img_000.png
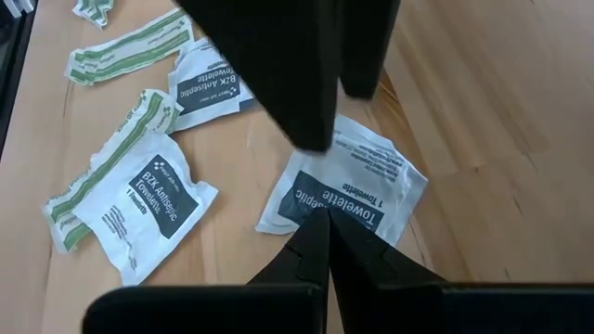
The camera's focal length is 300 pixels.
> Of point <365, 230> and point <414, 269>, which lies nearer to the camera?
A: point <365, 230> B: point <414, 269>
B
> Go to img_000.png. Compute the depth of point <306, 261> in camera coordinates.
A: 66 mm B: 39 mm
A
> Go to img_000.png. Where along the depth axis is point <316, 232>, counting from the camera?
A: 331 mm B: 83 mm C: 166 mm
B
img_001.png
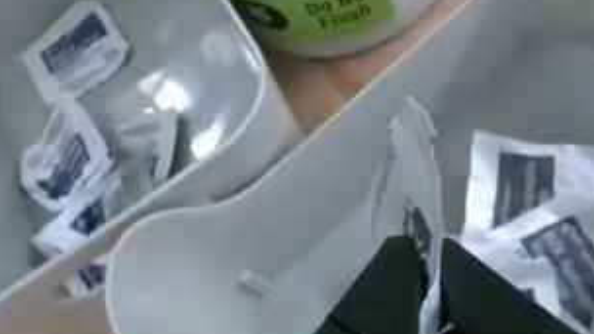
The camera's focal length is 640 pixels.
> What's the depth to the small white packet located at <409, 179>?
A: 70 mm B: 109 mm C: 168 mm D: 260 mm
B
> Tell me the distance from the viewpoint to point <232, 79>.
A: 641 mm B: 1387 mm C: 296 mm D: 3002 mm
C
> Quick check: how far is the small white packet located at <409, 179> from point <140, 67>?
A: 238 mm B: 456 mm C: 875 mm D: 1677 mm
A
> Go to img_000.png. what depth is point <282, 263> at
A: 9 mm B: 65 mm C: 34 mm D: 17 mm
B
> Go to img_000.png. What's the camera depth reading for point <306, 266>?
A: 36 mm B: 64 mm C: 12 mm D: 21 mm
B
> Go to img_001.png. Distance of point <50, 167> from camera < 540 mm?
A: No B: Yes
B
